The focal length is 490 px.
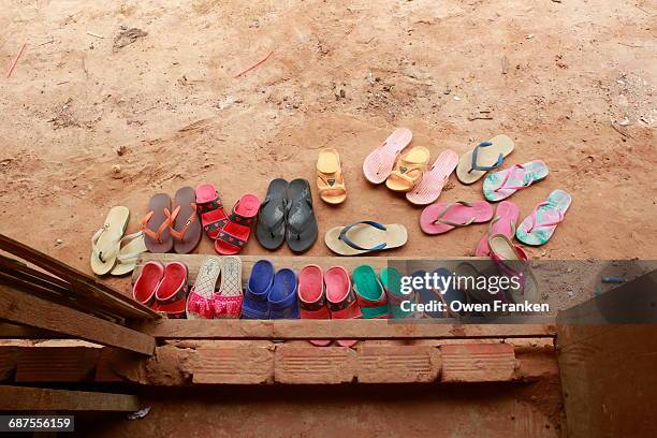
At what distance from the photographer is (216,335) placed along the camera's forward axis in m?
2.08

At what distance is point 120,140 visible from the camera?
3.50 m

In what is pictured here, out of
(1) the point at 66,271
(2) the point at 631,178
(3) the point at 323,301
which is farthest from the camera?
(2) the point at 631,178

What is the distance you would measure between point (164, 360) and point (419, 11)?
11.5 feet

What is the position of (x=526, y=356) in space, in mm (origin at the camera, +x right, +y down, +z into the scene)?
(838, 584, 2055)

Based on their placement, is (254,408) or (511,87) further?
(511,87)

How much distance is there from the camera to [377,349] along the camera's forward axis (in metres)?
2.01

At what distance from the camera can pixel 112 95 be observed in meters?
3.76

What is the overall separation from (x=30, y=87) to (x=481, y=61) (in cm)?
357

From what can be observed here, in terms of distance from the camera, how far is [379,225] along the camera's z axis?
281 cm

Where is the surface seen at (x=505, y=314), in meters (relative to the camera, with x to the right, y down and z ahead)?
(0.91, 0.49, 2.50)

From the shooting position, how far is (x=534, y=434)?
197 cm

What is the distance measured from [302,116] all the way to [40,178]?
73.0 inches

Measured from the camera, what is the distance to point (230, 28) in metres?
4.14

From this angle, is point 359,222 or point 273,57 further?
point 273,57

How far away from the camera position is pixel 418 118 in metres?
3.50

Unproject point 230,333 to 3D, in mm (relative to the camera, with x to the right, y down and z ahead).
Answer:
(-419, 488, 2072)

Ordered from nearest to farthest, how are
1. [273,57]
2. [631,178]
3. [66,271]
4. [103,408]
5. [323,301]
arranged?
[66,271] < [103,408] < [323,301] < [631,178] < [273,57]

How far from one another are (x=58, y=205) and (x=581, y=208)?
3333 millimetres

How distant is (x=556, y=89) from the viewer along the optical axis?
3.58 m

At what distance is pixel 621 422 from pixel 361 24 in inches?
138

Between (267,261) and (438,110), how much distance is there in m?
1.77

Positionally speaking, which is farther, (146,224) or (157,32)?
(157,32)
